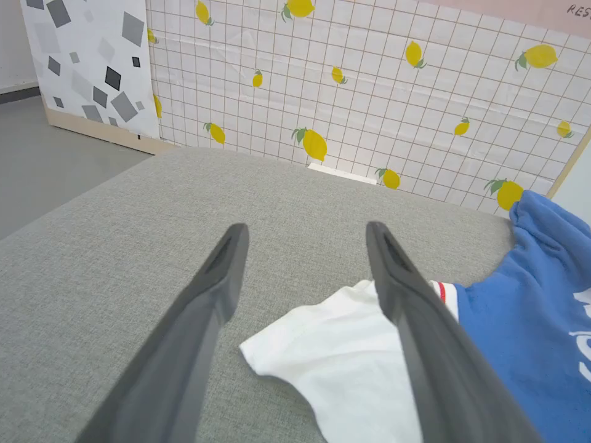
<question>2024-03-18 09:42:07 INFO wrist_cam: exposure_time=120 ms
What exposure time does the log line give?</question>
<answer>120 ms</answer>
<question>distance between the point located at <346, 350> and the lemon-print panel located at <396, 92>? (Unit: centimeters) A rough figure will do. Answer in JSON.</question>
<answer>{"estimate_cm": 76}</answer>
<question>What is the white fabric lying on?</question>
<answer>a grey surface</answer>
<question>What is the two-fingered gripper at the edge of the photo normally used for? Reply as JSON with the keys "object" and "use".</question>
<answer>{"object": "gripper", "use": "grasping and holding things"}</answer>
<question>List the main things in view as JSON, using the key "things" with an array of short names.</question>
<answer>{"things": ["gripper fingers", "white fabric", "blue fabric", "grey surface", "panel with lemon print", "panel with grey and black squares"]}</answer>
